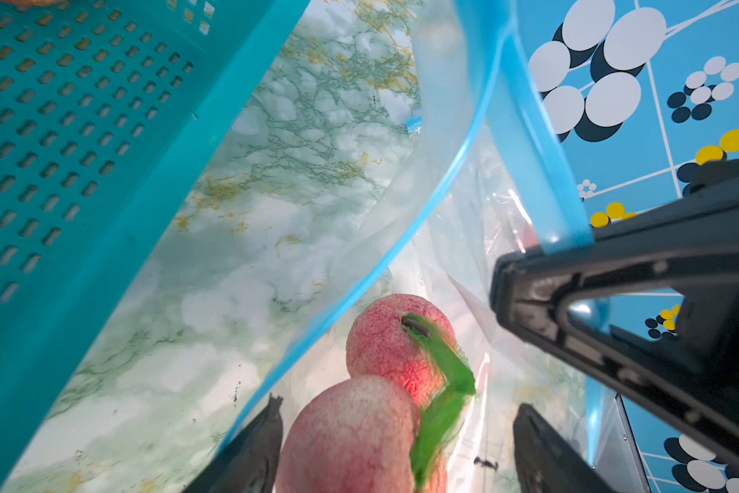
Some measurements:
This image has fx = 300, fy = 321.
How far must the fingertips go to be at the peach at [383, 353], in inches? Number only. 2.3
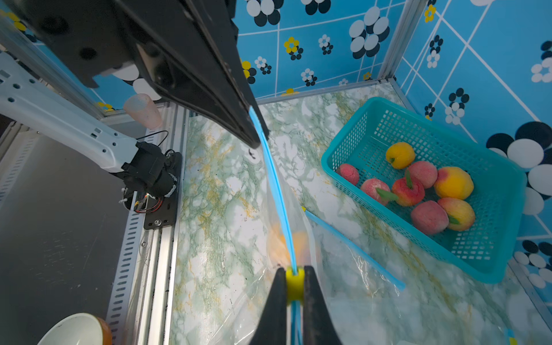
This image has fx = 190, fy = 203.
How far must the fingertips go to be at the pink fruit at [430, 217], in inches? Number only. 16.8
